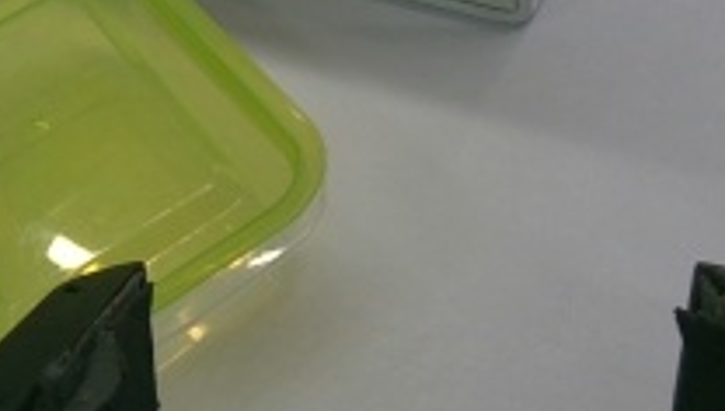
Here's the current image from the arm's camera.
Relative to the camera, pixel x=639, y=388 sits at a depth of 195 millimeters.
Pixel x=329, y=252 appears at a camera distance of 229 millimeters.
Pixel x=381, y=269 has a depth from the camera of 224 millimeters.
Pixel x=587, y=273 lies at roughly 215 millimeters from the camera.
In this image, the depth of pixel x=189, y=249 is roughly 181 millimeters.
